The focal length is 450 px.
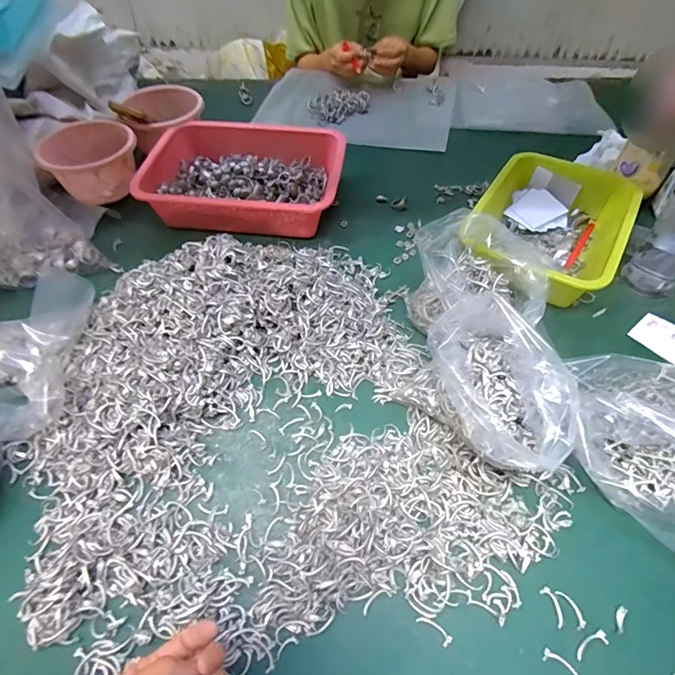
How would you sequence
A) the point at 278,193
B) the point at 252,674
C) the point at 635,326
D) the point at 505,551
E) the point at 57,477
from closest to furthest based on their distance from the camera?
1. the point at 252,674
2. the point at 505,551
3. the point at 57,477
4. the point at 635,326
5. the point at 278,193

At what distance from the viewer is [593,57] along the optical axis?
5.612ft

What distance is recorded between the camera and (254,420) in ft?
1.638

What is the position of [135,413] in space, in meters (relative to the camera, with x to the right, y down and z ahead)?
(-0.210, 0.079, 0.464)

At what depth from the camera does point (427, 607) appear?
0.383 meters

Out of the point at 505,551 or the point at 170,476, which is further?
the point at 170,476

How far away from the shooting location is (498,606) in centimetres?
38.0

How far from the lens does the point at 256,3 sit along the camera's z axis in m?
1.585

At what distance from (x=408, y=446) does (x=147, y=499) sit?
0.879ft

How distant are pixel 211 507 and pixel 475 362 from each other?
298mm

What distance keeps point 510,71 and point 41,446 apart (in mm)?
1127

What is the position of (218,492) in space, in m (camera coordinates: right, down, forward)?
(-0.120, 0.156, 0.449)

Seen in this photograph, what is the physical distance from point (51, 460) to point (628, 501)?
1.891 feet

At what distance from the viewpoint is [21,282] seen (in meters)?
0.616

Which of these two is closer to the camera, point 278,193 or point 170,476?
point 170,476

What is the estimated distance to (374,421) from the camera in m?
0.496

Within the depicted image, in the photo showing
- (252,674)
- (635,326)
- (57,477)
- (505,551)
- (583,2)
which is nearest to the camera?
(252,674)

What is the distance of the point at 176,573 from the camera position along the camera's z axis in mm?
398

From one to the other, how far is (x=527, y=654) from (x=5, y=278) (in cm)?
73.4

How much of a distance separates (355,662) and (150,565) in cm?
19.7

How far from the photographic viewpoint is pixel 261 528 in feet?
1.396

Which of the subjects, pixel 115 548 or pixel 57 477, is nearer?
pixel 115 548

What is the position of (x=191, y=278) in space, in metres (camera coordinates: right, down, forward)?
(-0.182, -0.073, 0.554)
